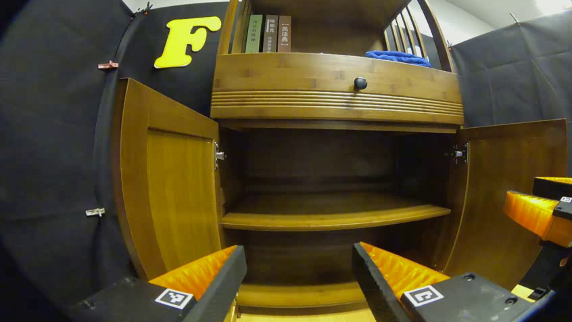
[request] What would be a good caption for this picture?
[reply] A robot gripper faces an open, empty wooden cabinet.
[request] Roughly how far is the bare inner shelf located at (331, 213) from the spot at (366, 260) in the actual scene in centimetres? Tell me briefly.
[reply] Somewhere around 37.8 centimetres.
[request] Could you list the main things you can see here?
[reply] Wooden cabinet, books, blue cloth, yellow letter, gripper fingers, dark curtains
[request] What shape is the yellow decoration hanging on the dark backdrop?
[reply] It is shaped like a capital letter F.
